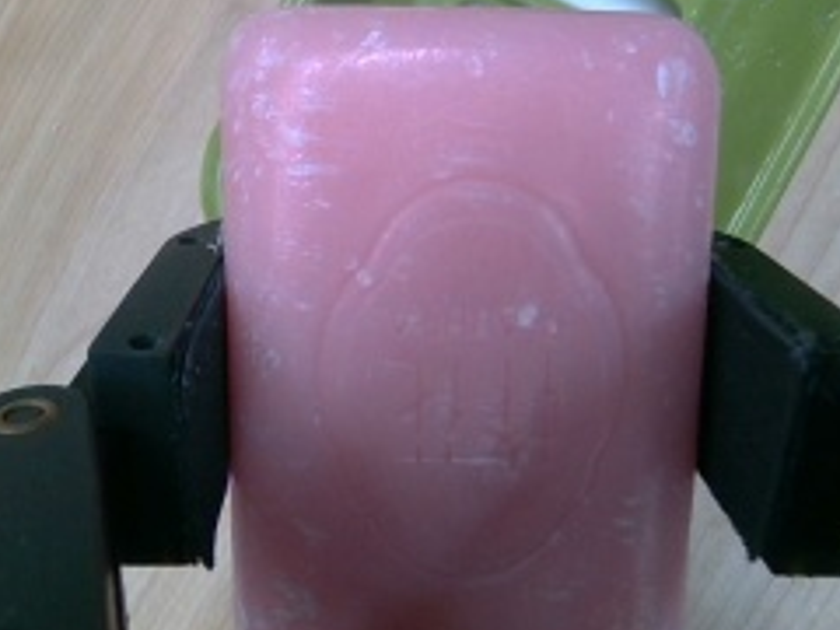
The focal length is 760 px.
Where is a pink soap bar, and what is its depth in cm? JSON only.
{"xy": [470, 148], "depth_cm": 6.9}
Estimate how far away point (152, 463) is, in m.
0.07
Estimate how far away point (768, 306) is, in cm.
7.2
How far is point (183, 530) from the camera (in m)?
0.07
